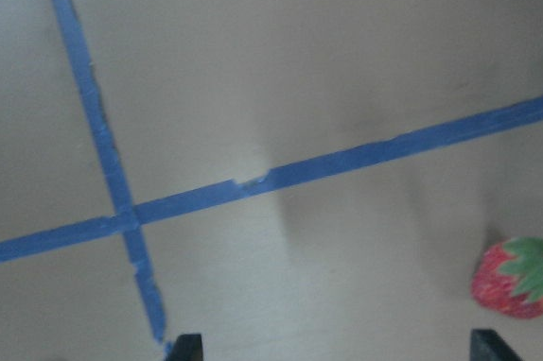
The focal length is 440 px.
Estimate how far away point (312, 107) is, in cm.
19.6
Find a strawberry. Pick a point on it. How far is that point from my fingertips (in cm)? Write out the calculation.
Where the fingertips would meet: pixel (333, 342), depth ≈ 16.0 cm
Strawberry: pixel (520, 277), depth ≈ 17.0 cm
Ahead = object depth - fingertip depth = 17.0 - 16.0 = 1.0 cm
Right of the fingertips ≈ 7.3 cm
Down from the fingertips ≈ -2.2 cm
Total distance = √(ahead² + right² + down²) = √(1.0² + 7.3² + (-2.2)²) = 7.7 cm
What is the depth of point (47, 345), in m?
0.220
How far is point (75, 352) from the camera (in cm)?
22.0
